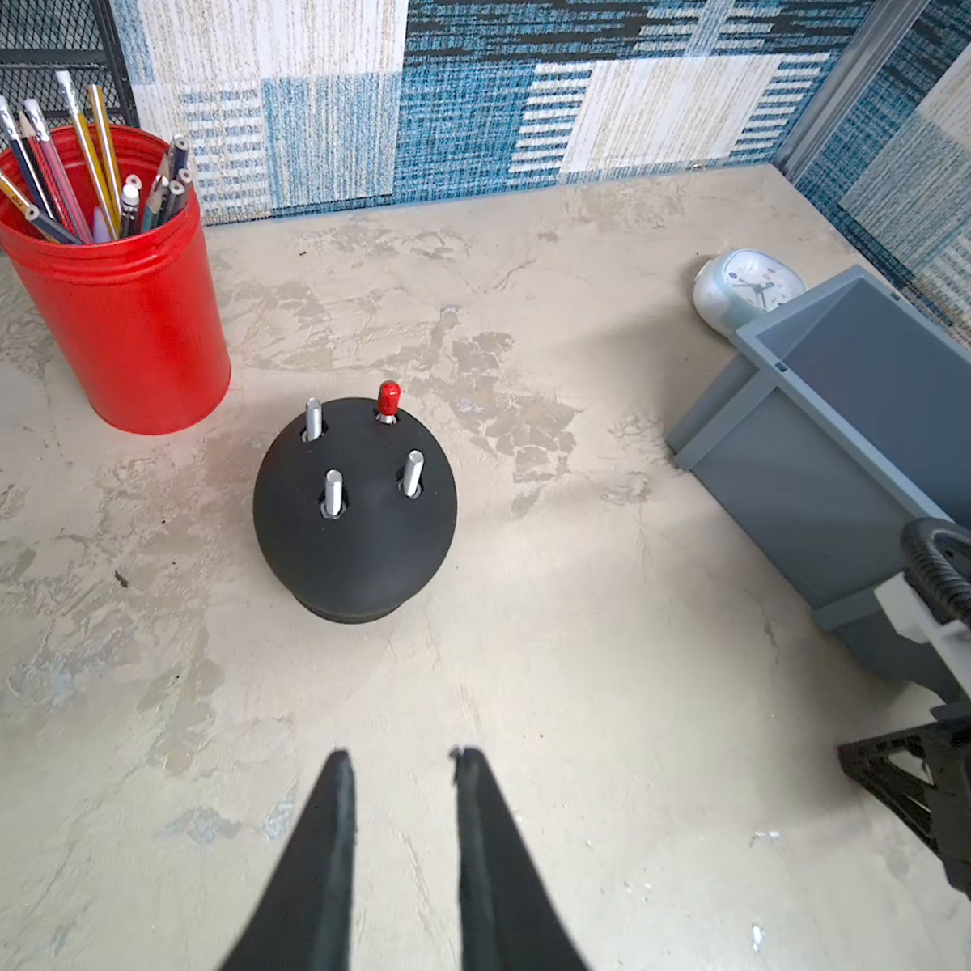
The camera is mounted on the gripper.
### To protect a centred gripper from the tall red cylindrical cup, on which side should a bumper pad go, left or right?
A) right
B) left
B)

### When the tall red cylindrical cup is dragged toward the photo's centre, which side of it trails, left or right?
A) left
B) right
A)

